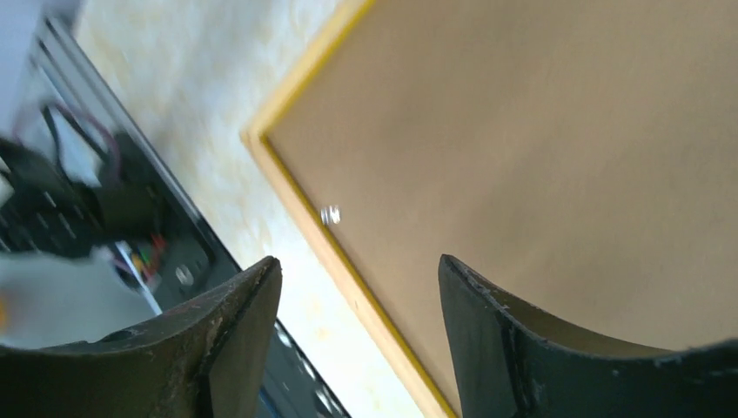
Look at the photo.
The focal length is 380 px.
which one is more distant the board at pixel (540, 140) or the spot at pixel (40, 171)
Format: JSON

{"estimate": "spot at pixel (40, 171)"}

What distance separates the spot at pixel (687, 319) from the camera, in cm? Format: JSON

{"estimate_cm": 18.8}

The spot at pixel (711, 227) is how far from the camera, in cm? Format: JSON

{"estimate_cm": 18.2}

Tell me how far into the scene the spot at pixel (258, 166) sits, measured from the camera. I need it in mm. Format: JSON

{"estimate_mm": 324}

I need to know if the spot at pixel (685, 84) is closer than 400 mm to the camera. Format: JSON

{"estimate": true}

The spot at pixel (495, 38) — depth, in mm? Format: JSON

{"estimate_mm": 225}

